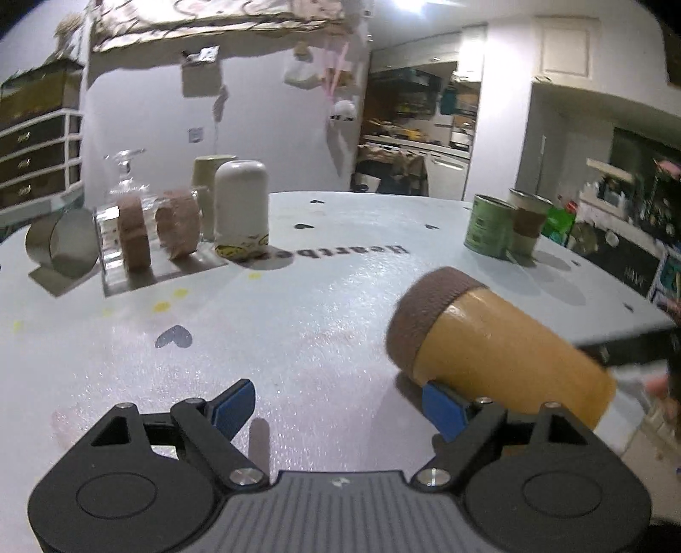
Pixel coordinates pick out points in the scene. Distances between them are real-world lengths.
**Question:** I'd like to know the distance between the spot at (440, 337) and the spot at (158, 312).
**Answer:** About 212 mm

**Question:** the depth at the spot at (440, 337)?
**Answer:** About 146 mm

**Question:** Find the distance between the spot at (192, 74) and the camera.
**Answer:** About 825 mm

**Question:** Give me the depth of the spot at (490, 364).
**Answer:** About 131 mm

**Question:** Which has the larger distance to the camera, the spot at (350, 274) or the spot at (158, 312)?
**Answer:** The spot at (350, 274)

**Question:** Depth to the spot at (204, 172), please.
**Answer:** About 330 mm

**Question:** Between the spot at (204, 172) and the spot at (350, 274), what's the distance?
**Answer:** About 214 mm

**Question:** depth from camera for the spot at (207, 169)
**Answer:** About 329 mm

